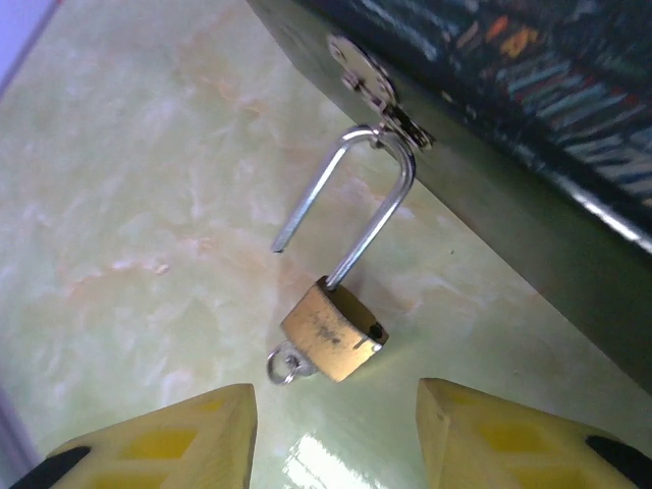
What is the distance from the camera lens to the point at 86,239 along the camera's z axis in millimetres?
238

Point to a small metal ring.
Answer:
[280, 365]

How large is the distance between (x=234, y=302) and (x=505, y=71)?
14.5 centimetres

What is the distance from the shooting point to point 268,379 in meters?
0.158

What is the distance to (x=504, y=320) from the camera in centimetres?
12.8

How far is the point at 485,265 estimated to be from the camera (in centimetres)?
13.5

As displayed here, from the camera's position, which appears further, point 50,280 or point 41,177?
point 41,177

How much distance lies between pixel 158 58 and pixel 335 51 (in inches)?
8.85

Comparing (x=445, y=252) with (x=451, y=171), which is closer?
(x=451, y=171)

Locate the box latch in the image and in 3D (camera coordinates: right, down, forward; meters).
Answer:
[378,96], at (0.011, -0.032, 0.086)

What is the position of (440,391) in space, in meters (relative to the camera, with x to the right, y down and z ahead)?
(0.023, 0.030, 0.081)

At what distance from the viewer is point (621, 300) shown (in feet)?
0.217

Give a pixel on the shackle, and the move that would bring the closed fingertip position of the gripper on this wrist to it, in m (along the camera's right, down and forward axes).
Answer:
[382, 210], offset (0.014, -0.046, 0.021)

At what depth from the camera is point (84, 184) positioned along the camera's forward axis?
0.843ft

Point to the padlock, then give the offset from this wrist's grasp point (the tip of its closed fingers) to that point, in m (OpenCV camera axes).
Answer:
(331, 330), offset (-0.001, -0.009, 0.036)

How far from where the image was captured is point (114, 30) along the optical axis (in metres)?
0.301

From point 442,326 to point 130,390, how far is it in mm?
149

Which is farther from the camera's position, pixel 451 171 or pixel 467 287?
pixel 467 287

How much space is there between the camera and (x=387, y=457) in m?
0.131

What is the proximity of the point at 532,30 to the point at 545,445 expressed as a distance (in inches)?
2.59

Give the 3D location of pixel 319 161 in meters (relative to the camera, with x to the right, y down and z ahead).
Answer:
(-0.004, -0.038, 0.179)
